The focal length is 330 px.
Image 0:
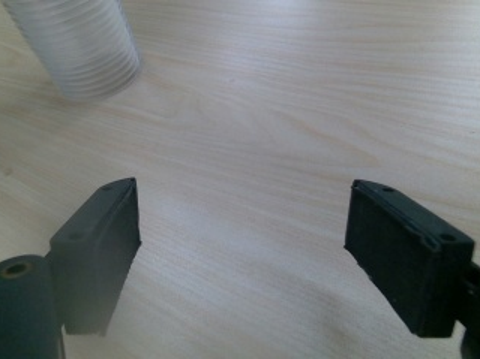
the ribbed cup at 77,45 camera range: 8 inches
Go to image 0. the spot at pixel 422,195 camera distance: 6 inches
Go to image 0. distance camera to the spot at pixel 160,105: 9 inches
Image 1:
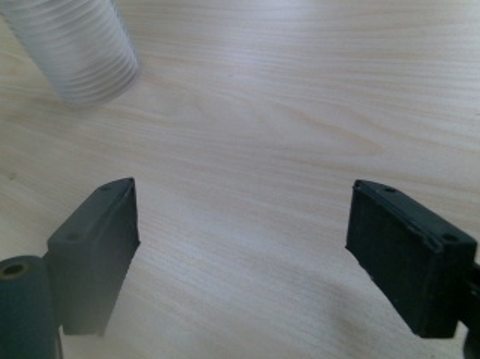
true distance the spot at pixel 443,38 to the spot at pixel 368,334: 8 inches
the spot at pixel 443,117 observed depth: 7 inches
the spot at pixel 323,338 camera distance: 5 inches
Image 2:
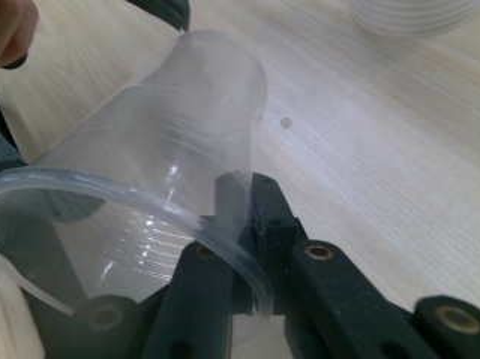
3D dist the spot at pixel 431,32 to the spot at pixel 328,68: 2 inches
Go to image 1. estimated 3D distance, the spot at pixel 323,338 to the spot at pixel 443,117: 5 inches
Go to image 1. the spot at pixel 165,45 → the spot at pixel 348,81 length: 6 inches
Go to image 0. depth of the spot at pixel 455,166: 7 inches
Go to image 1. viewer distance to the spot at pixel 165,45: 11 inches
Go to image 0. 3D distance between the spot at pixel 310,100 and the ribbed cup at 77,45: 6 inches
